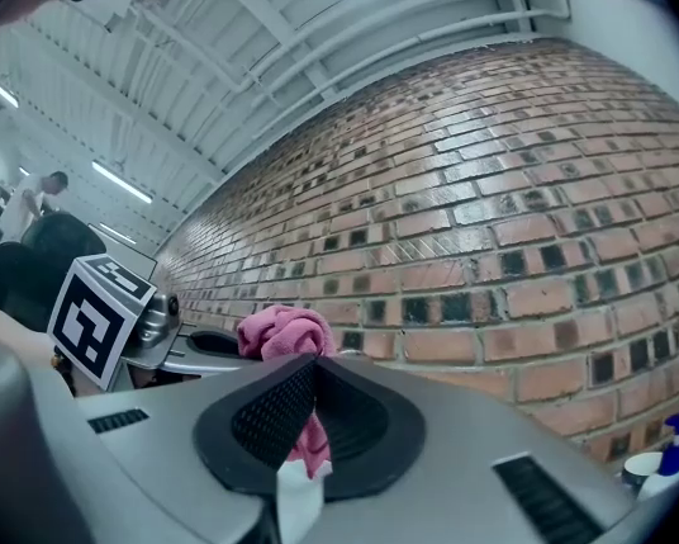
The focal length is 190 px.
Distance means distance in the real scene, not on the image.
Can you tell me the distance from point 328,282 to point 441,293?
0.244 meters

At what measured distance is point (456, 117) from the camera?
444mm

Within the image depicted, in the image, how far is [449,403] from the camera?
0.186 feet

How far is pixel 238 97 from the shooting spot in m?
1.207

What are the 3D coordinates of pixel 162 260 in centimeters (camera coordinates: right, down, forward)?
(-259.1, -13.9, 212.6)

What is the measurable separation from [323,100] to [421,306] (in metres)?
1.623

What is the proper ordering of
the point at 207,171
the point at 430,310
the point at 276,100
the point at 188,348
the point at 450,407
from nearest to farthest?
the point at 450,407, the point at 188,348, the point at 430,310, the point at 276,100, the point at 207,171

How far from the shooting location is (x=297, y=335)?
0.136 metres

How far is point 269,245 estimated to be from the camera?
2.134 feet

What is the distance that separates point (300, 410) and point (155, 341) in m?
0.116

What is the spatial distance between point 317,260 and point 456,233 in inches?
12.97

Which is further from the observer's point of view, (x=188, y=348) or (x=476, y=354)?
(x=476, y=354)

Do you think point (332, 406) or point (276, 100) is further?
point (276, 100)

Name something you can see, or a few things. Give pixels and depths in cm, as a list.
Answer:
- cloth (284,329): 13.8 cm

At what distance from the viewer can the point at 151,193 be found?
2.265 metres

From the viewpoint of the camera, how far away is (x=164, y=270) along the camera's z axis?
1.755 m

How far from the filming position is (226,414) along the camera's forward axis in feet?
0.161

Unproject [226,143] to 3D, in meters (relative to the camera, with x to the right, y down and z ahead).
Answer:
(-1.257, -1.454, 1.664)
